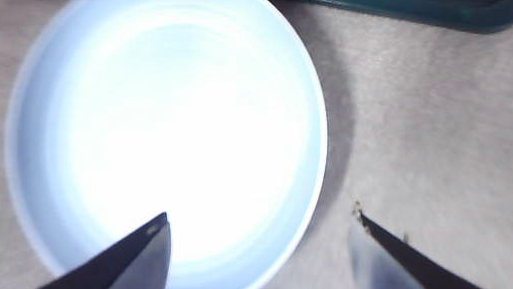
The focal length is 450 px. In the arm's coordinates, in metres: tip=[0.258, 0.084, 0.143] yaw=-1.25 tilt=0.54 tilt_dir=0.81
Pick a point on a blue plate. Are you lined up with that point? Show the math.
Blue plate: pixel (167, 139)
Where the gripper would land: (326, 214)
Offset right in the image ≈ -0.100 m
Offset up in the image ≈ 0.043 m
Image right, in the arm's axes = (cos(yaw), sin(yaw)) = (cos(-1.25), sin(-1.25)) = (0.315, -0.949)
Image up, in the arm's axes = (-sin(yaw), cos(yaw)) = (0.949, 0.315)
Move = offset right * image right + offset up * image up = -0.100 * (0.315, -0.949) + 0.043 * (0.949, 0.315) = (0.009, 0.108) m
Goal = tip + move = (0.258, 0.084) + (0.009, 0.108) = (0.267, 0.192) m
Distance to move = sqrt(0.009^2 + 0.108^2) = 0.108 m
Lined up (within 0.02 m)? 0.108 >= 0.02, so no
